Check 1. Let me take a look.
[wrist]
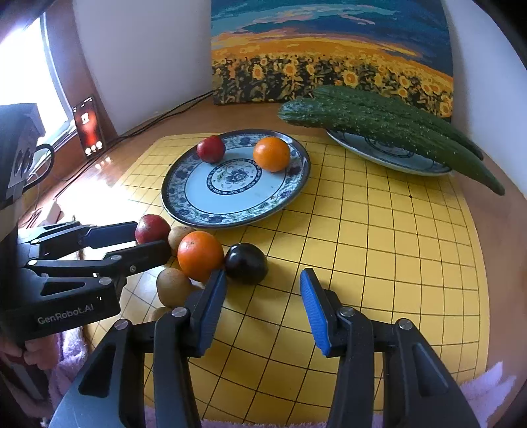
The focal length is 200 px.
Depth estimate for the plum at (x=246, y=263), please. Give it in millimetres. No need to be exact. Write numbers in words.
One hundred fourteen millimetres.
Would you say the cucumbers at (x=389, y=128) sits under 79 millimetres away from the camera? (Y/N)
N.
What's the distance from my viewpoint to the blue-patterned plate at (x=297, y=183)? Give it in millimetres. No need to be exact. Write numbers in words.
One hundred sixty-five millimetres.
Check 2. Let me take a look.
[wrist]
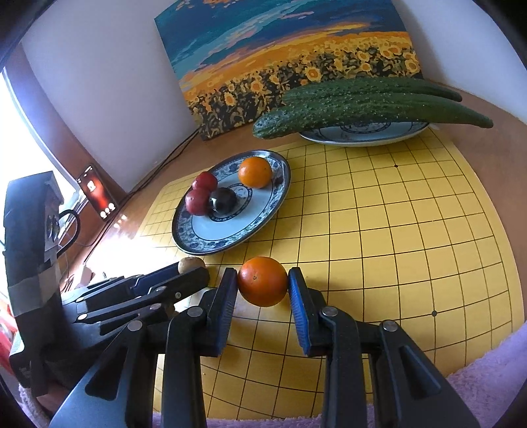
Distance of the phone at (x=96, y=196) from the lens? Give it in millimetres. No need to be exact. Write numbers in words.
Four hundred twelve millimetres.
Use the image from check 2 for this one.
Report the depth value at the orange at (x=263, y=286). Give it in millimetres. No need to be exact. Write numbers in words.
One hundred seven millimetres.
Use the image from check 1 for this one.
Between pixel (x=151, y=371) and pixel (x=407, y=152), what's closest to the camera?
Pixel (x=151, y=371).
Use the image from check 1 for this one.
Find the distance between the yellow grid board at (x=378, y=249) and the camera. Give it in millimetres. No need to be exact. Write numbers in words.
One hundred thirty-three millimetres.
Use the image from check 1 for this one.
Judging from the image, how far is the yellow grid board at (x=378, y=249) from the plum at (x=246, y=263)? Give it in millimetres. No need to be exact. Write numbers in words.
Ninety-seven millimetres.
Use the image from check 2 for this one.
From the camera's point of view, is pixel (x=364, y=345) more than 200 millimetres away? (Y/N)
N.
